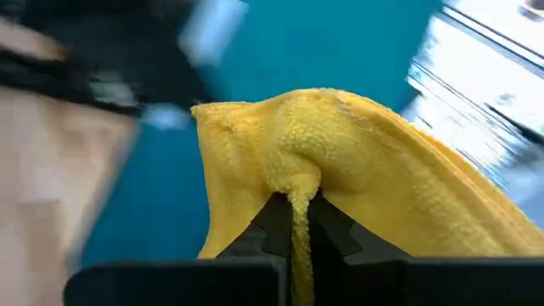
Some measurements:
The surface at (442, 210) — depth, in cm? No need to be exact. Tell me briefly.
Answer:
The distance from the camera to the surface at (442, 210) is 9 cm.
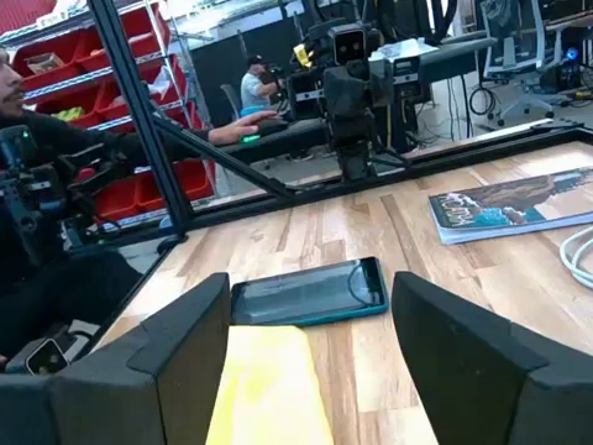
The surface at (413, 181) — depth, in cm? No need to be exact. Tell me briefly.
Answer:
The distance from the camera to the surface at (413, 181) is 73 cm.
